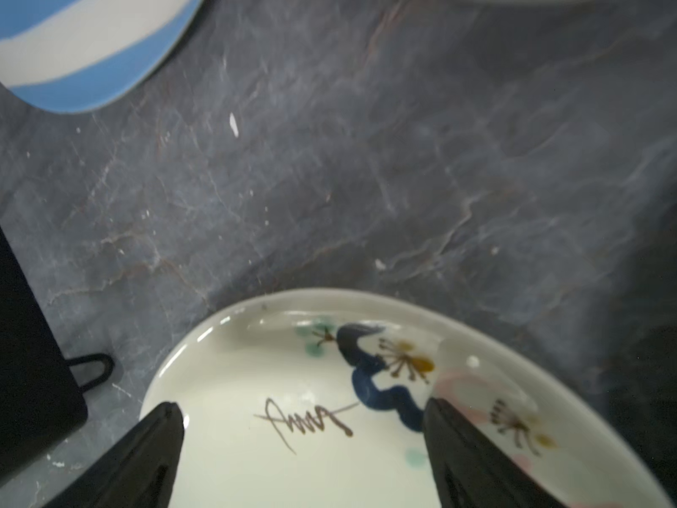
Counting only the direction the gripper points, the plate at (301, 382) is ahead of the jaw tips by two centimetres.
